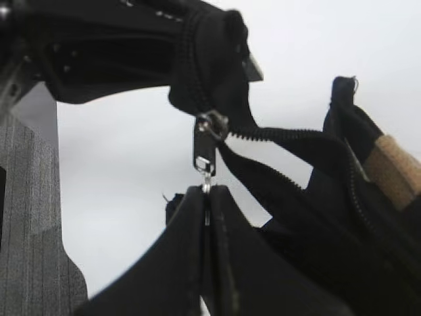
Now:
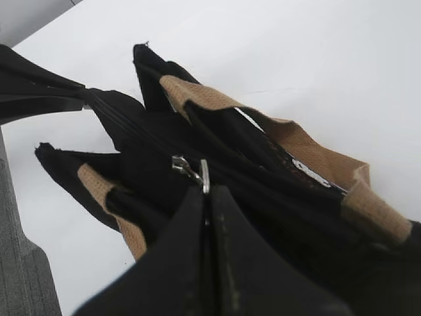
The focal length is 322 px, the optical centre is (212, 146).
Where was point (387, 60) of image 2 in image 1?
out of view
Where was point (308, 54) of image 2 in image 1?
out of view
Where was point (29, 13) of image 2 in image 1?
out of view
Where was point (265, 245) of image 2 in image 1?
on the gripper
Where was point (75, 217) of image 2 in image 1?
[128, 242]
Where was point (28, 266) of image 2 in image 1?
[34, 247]
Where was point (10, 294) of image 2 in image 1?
[10, 271]
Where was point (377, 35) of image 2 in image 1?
out of view
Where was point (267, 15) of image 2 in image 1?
[406, 54]
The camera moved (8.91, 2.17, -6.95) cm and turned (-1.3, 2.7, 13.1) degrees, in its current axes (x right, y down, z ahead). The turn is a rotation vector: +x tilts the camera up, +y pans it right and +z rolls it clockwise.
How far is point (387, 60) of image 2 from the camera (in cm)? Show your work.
In image 1: out of view, so can't triangulate
Estimated depth ≈ 33.4 cm
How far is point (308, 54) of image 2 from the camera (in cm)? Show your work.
In image 1: out of view, so can't triangulate
Estimated depth ≈ 37.2 cm
